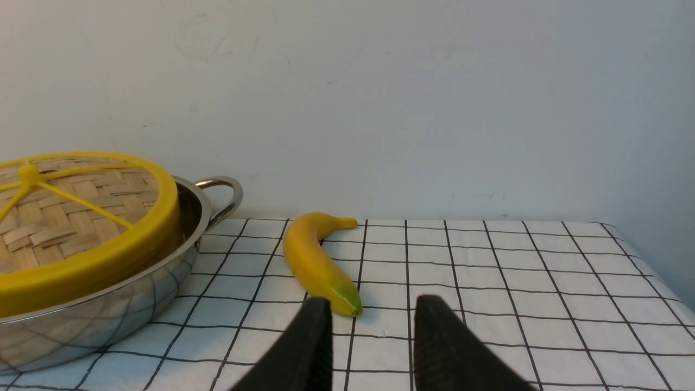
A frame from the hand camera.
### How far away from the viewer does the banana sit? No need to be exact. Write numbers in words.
Eighteen inches

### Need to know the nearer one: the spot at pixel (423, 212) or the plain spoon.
Not visible

